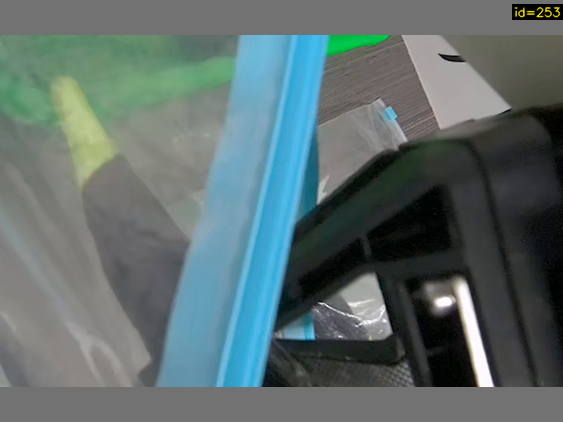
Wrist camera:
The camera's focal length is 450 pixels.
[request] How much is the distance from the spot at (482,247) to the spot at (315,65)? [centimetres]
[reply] 3.8 centimeters
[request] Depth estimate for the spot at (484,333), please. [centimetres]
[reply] 7.8 centimeters
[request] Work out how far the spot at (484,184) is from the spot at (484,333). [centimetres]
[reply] 2.3 centimeters
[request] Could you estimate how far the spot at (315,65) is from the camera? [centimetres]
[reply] 7.2 centimeters
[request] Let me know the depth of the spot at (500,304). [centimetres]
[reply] 7.8 centimeters
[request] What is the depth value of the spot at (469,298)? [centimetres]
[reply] 7.9 centimeters
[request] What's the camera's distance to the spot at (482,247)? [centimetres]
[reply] 7.8 centimeters
